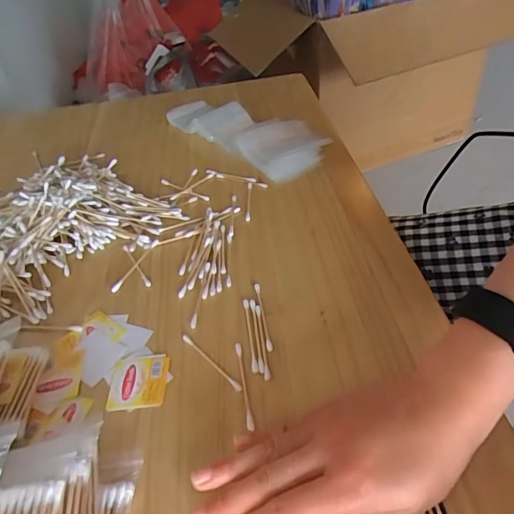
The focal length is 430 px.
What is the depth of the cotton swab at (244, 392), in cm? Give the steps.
Endpoints: (238, 342), (251, 431)
True span ≈ 6.7 cm
Span in the image = √((251 - 238)² + (431 - 342)²) = 90 px
Distance from the camera = focal length · true span / span in the image = 430 · 6.7 / 90 = 32.0 cm
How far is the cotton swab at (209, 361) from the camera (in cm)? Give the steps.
Endpoints: (182, 335), (241, 391)
True span ≈ 6.4 cm
Span in the image = √((241 - 182)² + (391 - 335)²) = 81 px
Distance from the camera = focal length · true span / span in the image = 430 · 6.4 / 81 = 34.0 cm
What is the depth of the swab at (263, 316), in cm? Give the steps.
Endpoints: (256, 283), (270, 352)
True span ≈ 6.1 cm
Span in the image = √((270 - 256)² + (352 - 283)²) = 70 px
Distance from the camera = focal length · true span / span in the image = 430 · 6.1 / 70 = 37.5 cm
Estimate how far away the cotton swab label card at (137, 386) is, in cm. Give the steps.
Endpoints: (110, 383), (167, 383)
True span ≈ 4.4 cm
Span in the image = 167 - 110 = 57 px
Distance from the camera = focal length · true span / span in the image = 430 · 4.4 / 57 = 33.2 cm
